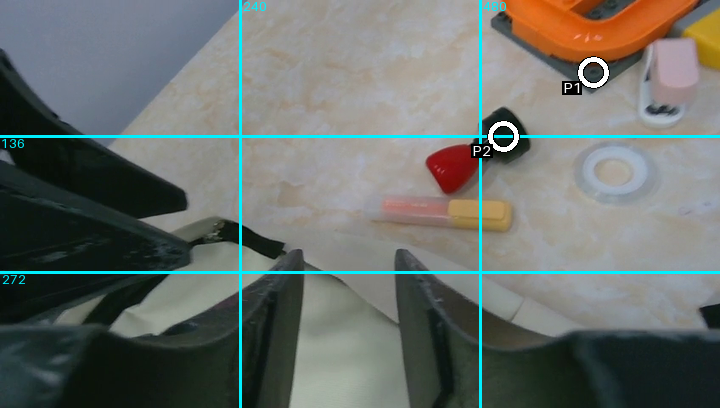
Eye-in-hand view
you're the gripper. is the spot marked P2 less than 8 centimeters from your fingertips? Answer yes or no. No
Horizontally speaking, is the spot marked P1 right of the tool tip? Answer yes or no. Yes
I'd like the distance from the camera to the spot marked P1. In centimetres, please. 30.0
